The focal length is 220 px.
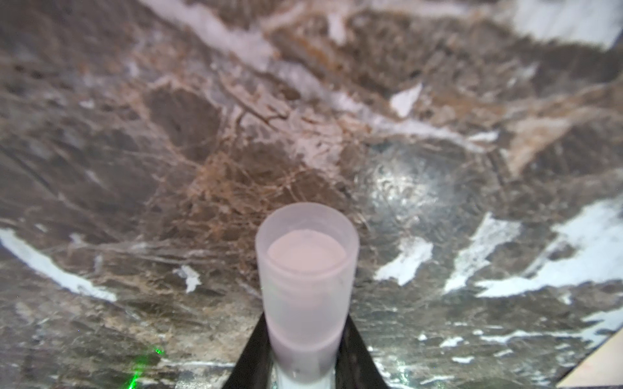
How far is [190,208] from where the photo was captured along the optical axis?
0.215ft

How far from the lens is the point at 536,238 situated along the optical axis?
7.1 centimetres

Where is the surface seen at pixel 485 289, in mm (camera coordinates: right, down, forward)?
(72, 35, 86)

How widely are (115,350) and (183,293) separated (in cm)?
7.2

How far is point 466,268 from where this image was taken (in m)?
0.08

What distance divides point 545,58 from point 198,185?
0.08 metres

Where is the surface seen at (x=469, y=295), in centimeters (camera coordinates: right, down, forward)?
(6.7, 3.9, 8.8)

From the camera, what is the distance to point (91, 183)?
61mm

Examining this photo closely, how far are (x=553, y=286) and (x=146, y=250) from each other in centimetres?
15.2

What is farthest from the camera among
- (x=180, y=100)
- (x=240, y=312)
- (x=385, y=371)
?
(x=385, y=371)

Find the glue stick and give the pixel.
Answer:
[307,287]

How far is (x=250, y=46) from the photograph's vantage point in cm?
4.4

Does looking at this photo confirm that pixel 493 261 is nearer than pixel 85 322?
Yes

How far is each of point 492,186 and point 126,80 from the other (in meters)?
0.10

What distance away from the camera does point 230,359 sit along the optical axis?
12.1cm

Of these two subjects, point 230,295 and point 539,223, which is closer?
point 539,223

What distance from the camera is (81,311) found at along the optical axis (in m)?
0.10

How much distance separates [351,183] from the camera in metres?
0.06
